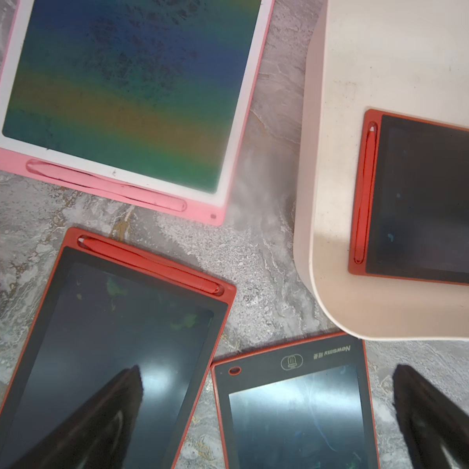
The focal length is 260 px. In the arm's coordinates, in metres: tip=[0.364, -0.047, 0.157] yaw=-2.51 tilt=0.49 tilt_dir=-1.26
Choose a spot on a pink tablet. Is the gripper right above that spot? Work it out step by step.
Pink tablet: pixel (122, 93)
Where the gripper would land: (240, 290)
Offset right in the image ≈ -0.096 m
Offset up in the image ≈ 0.155 m
Image right, in the arm's axes = (cos(yaw), sin(yaw)) = (cos(-2.51), sin(-2.51)) = (-0.807, -0.590)
Image up, in the arm's axes = (-sin(yaw), cos(yaw)) = (0.590, -0.807)
Move = offset right × image right + offset up × image up = -0.096 × (-0.807, -0.590) + 0.155 × (0.590, -0.807) = (0.169, -0.068) m
Goal = tip + move = (0.364, -0.047) + (0.169, -0.068) = (0.533, -0.115) m
Distance to move = √(0.169² + (-0.068)²) = 0.182 m
Lined up (within 0.02 m)? 0.182 ≥ 0.02, so no
